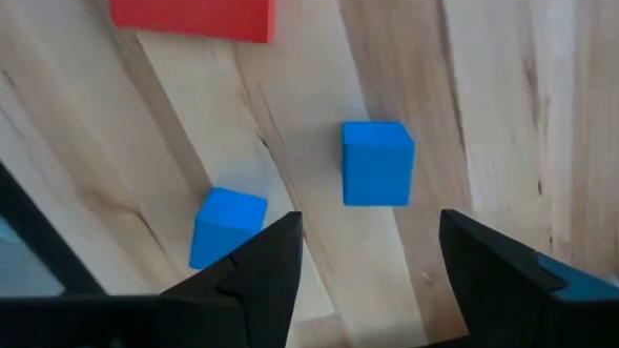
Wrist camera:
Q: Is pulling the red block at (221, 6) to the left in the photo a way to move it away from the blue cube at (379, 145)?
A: Yes
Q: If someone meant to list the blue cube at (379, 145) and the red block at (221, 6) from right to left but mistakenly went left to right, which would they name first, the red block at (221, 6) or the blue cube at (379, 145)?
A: The red block
